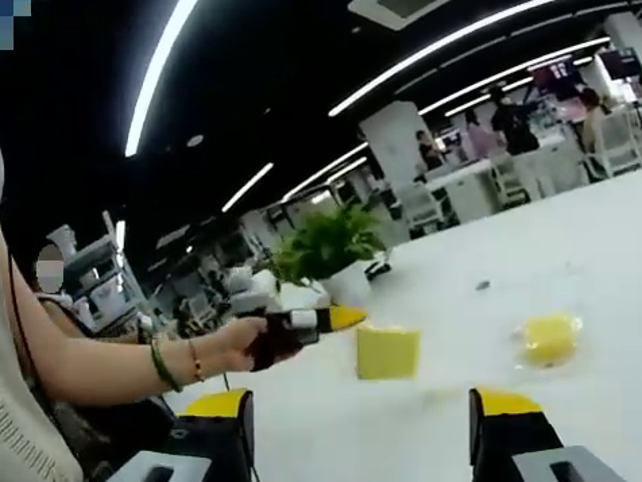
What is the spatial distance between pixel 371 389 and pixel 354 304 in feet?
1.429

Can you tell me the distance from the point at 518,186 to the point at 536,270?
8.479 feet

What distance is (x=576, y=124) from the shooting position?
6.132ft

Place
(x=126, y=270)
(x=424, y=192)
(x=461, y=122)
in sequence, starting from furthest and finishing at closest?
(x=461, y=122) > (x=424, y=192) > (x=126, y=270)

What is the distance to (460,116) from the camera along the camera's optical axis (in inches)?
196.04

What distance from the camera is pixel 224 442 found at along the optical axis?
0.226 feet

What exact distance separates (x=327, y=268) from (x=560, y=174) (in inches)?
109.22

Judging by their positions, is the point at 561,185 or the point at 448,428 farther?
the point at 561,185

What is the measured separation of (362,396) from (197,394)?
27.80 inches

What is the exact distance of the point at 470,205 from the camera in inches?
114.46

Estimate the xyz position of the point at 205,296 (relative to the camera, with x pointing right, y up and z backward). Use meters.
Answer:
(-2.402, -1.079, -5.475)

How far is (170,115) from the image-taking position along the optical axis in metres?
2.713

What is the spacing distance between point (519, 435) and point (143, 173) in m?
4.343

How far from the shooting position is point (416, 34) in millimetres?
3030

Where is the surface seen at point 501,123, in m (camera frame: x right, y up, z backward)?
(1.689, 1.202, -2.206)

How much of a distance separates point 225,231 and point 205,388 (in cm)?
502.7

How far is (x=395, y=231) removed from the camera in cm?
497.4

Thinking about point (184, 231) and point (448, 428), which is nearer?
point (448, 428)

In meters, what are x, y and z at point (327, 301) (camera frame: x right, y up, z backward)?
(0.017, -0.189, -0.880)

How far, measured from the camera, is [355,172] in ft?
17.575

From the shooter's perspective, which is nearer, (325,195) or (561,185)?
(561,185)

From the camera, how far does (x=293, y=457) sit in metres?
0.374

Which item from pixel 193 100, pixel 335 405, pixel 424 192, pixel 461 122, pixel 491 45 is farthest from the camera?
pixel 461 122
